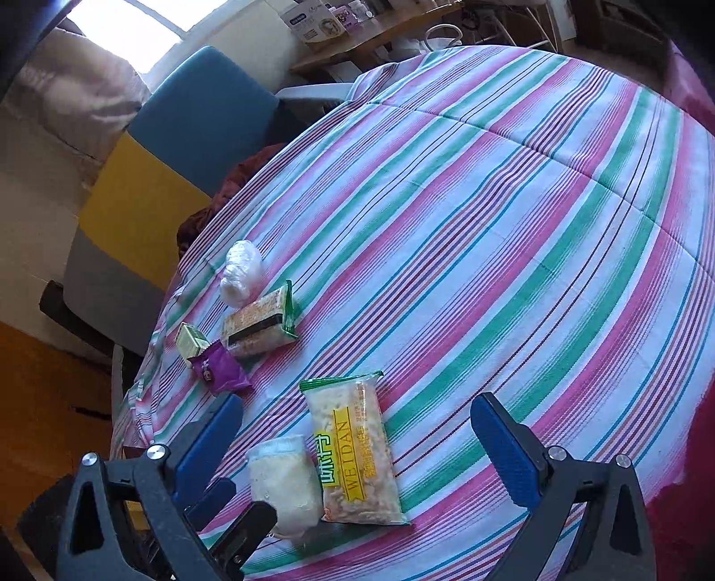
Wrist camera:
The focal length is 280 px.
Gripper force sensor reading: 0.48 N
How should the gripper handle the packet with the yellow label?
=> It should grasp the packet gently by its sides to avoid crushing the contents.
Depth of the green-edged cracker pack located at (259, 326) from the viewer? Say it as you would aloud.
=> two hundred thirty-seven millimetres
Pick the nearer of the yellow-labelled snack bag located at (358, 452) and the small pale box located at (190, 340).
=> the yellow-labelled snack bag
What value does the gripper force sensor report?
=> 0.48 N
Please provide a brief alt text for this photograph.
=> Gripper above packaged goods on striped cloth
What's the depth of the striped tablecloth located at (492, 224) in this frame? Say it as you would aloud.
=> one hundred seventy-three millimetres
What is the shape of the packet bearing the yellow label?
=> The packet is an elongated rectangle.
